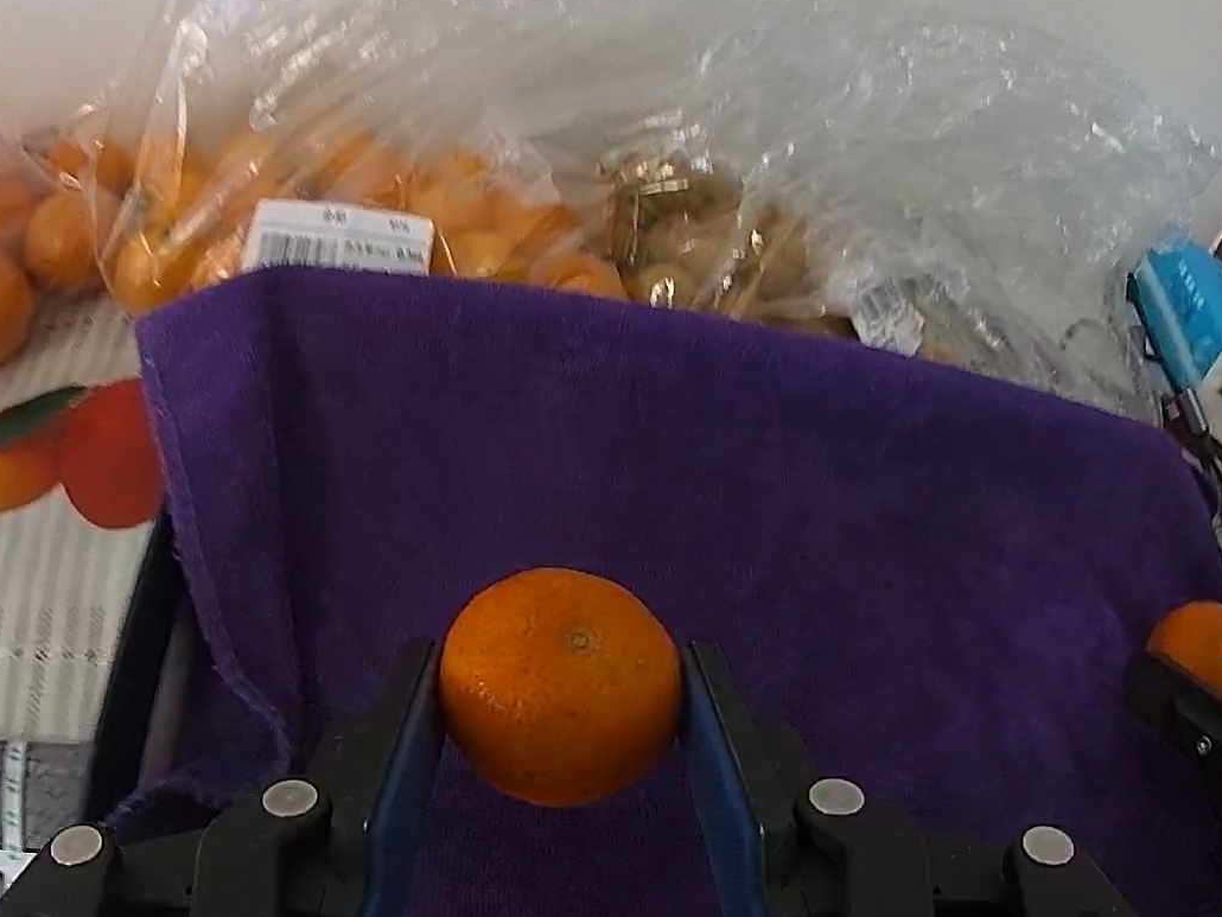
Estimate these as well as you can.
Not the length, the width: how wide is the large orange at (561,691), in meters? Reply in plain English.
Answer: To grasp the large orange at (561,691), the gripper must open about 0.036 m.
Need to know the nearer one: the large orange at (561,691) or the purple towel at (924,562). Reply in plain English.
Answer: Between the large orange at (561,691) and the purple towel at (924,562), the lens is nearest to the large orange.
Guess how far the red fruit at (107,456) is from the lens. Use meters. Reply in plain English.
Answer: In camera coordinates, the red fruit at (107,456) has a depth of 0.178 m.
